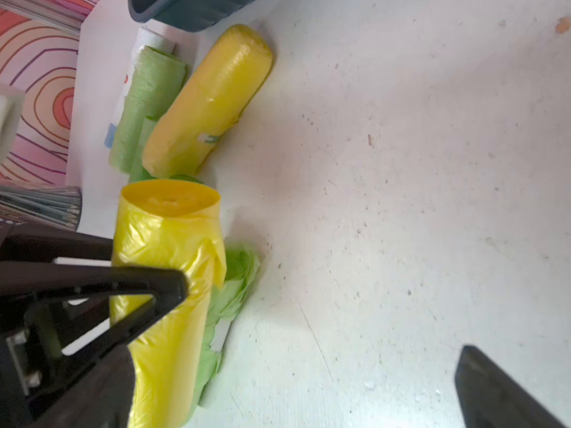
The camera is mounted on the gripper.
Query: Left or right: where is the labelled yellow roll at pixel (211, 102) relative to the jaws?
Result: Left
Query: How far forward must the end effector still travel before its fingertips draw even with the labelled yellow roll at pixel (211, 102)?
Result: 232 mm
